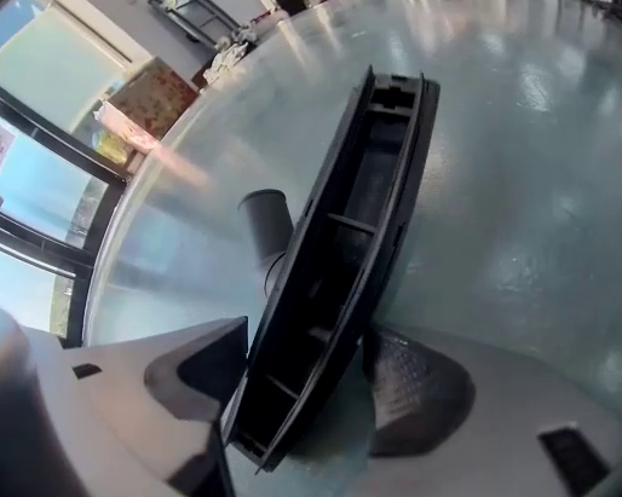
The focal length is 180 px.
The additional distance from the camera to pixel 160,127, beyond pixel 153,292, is 668 millimetres.
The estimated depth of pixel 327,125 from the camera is 188 millimetres.
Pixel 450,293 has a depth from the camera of 91 millimetres.
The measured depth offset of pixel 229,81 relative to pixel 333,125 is 419 millimetres.
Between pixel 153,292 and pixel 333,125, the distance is 388 millimetres.
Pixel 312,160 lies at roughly 180 millimetres from the camera.
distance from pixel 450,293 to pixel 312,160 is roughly 169 millimetres
